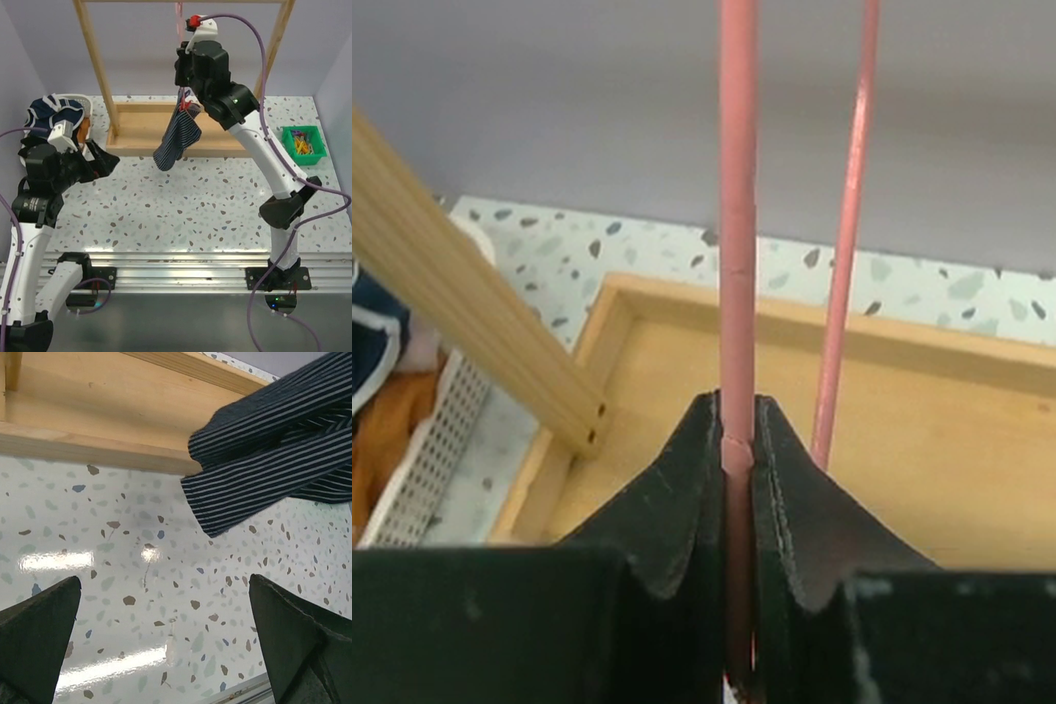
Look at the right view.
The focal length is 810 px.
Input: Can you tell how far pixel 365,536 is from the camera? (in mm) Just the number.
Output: 553
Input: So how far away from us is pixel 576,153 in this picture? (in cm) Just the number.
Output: 68.1
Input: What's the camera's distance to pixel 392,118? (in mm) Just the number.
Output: 725
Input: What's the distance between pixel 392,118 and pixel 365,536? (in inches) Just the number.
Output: 14.9
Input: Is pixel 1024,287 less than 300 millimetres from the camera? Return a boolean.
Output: false
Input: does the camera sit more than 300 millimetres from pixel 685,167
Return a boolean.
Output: true
